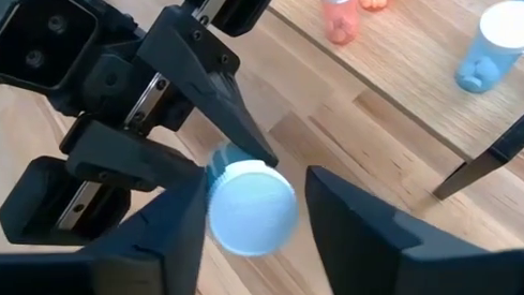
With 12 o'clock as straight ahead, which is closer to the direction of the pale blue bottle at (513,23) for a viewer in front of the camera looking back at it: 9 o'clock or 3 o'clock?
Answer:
9 o'clock
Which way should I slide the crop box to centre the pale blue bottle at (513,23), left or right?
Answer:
right
